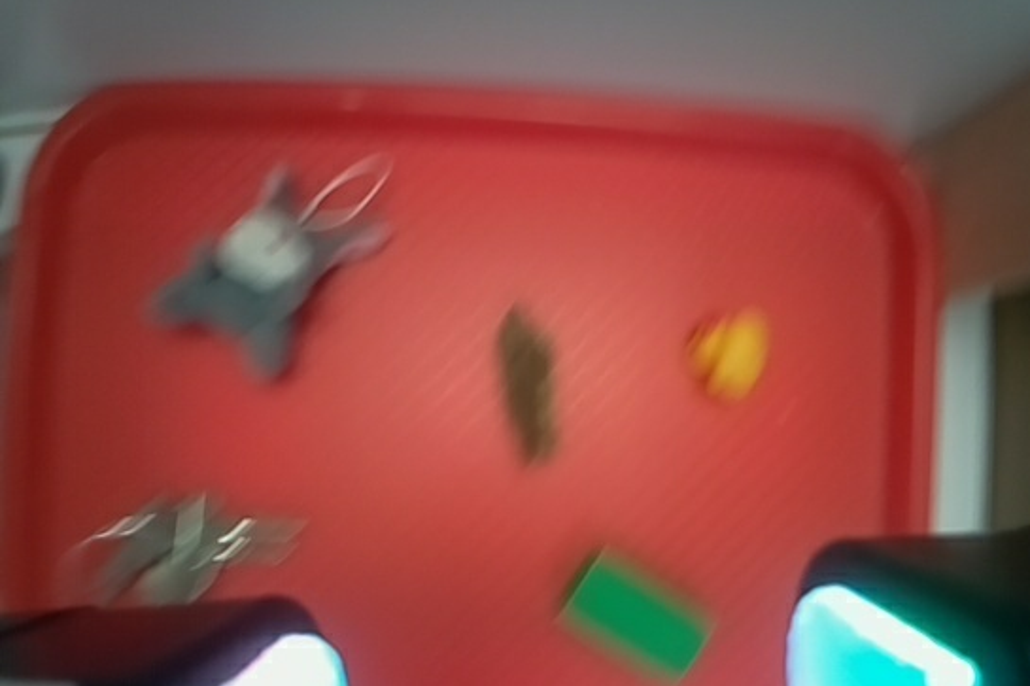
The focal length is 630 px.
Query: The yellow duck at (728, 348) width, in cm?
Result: 3.3 cm
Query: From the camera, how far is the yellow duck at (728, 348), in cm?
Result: 26.0 cm
